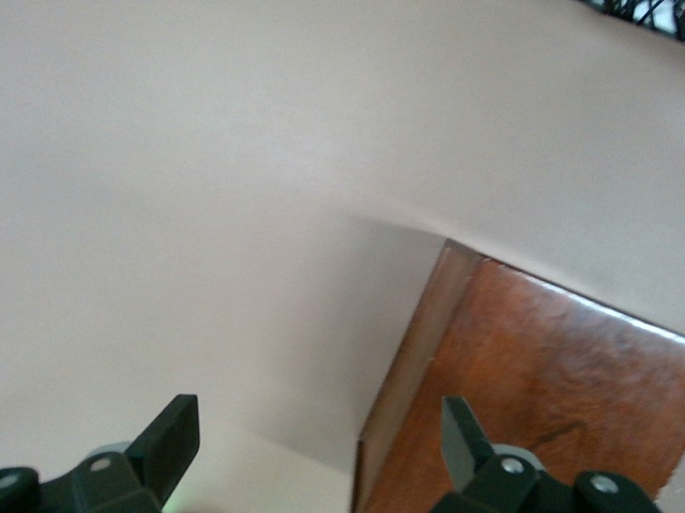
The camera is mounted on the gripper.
Please say distance from gripper finger tip until the box at x=534, y=394. Report lengths in inches. Return JSON. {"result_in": 12.3}
